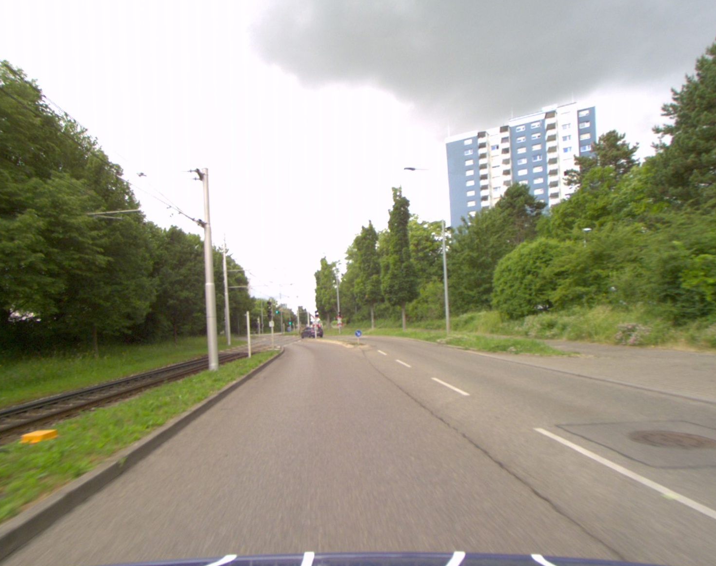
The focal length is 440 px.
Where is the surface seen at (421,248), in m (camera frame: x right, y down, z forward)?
(7.10, -3.85, 55.12)

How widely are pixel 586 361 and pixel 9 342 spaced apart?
2872cm

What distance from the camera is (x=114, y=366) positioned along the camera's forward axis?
66.9ft

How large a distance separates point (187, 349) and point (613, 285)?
26885mm

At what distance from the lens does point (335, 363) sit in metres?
18.1

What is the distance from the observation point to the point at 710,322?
15.8 meters

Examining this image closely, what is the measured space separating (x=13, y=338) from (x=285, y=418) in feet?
80.4

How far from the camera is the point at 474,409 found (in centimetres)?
823

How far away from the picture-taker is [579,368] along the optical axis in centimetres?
1310

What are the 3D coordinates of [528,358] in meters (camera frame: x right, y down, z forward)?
(5.79, 2.71, 16.04)

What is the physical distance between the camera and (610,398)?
8.94 meters

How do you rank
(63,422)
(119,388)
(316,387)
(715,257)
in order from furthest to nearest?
(715,257) → (119,388) → (316,387) → (63,422)

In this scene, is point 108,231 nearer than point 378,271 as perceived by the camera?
Yes

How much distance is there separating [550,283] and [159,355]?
24.4 metres

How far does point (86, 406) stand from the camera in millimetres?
9824

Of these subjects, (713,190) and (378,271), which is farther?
(378,271)

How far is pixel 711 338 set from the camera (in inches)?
583

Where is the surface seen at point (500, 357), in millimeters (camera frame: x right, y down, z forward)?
(5194, 2861, 17159)

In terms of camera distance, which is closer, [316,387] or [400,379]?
[316,387]

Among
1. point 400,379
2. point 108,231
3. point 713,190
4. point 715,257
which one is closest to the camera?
point 400,379

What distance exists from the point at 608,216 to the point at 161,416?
45903mm

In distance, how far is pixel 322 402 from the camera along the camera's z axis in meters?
9.20

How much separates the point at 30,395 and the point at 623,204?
47.1m
